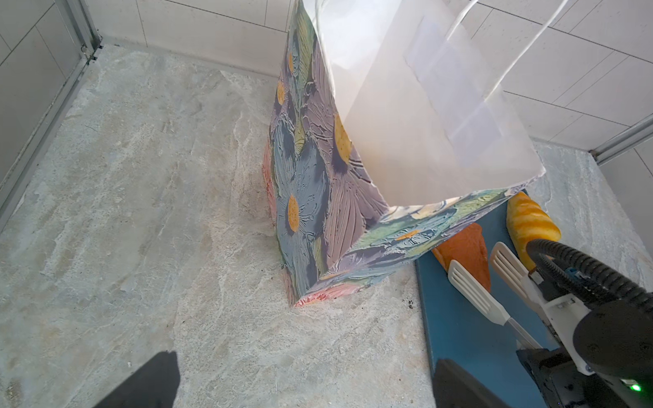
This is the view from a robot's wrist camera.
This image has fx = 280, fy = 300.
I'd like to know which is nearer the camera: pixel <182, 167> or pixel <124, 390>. pixel <124, 390>
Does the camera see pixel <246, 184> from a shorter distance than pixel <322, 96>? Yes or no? no
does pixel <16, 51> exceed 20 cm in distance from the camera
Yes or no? yes
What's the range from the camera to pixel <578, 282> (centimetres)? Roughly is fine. 29 cm
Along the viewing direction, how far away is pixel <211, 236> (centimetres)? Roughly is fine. 36 cm
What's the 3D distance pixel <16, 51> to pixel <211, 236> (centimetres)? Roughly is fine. 36 cm
